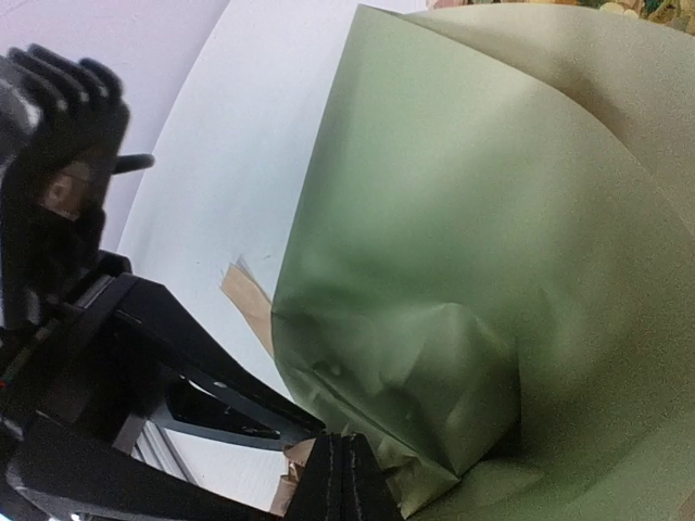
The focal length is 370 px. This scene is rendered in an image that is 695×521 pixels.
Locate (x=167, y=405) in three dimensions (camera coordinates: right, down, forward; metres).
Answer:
(-0.066, 0.055, 0.126)

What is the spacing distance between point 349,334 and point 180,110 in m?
0.452

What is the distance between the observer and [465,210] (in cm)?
9.2

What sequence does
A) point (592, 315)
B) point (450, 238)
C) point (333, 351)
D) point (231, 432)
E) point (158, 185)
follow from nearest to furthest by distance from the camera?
1. point (592, 315)
2. point (450, 238)
3. point (231, 432)
4. point (333, 351)
5. point (158, 185)

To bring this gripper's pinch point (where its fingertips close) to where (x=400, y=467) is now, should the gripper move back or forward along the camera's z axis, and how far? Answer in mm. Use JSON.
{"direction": "forward", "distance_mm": 22}

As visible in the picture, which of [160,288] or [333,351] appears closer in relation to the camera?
[160,288]

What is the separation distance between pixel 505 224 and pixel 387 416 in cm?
8.2

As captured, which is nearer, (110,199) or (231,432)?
(231,432)

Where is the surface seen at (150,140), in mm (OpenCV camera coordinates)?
(-283, -181, 492)

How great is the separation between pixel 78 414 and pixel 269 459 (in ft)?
0.540

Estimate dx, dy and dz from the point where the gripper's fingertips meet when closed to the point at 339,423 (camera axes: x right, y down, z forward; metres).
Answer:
(-0.002, 0.010, 0.038)

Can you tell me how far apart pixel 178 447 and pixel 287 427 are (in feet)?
0.863

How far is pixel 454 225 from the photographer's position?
9.8cm

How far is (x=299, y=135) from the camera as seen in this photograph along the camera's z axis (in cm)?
27.2

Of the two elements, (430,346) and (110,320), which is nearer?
(110,320)

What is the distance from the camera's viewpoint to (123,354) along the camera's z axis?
113mm

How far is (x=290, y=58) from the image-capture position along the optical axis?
30.7 centimetres

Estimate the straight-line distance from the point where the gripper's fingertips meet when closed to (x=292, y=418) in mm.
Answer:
24

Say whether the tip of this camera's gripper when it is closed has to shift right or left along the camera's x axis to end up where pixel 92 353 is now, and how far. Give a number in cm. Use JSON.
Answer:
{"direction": "left", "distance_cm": 7.7}

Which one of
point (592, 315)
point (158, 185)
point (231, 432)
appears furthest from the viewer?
point (158, 185)

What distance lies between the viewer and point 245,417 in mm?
125

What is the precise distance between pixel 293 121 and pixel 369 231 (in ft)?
0.647

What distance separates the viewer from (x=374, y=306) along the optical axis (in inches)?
5.38

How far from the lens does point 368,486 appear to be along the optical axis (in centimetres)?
6.7

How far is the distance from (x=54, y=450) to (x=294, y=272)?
10.6cm

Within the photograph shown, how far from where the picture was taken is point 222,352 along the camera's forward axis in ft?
0.370

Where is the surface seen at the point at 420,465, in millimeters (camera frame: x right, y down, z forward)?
(28, 70, 113)
